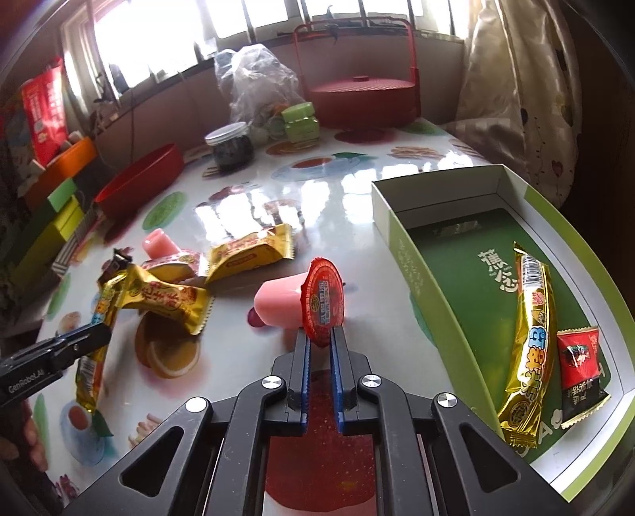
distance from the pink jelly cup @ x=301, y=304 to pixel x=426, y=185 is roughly 149 millimetres
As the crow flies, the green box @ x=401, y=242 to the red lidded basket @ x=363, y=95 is 321 millimetres.
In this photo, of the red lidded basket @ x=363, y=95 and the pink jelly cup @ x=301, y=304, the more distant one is the red lidded basket.
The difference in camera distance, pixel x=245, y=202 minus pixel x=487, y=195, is 68 millimetres.
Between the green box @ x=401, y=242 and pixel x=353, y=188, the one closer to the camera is the green box @ x=401, y=242.
